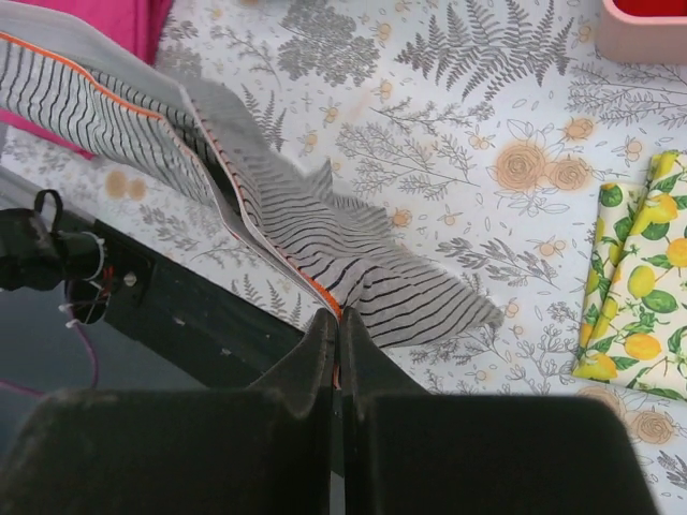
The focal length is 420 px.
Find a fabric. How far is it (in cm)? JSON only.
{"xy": [633, 349], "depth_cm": 33.1}
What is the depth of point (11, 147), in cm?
65.5
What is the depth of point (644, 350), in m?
0.328
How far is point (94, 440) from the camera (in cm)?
3.2
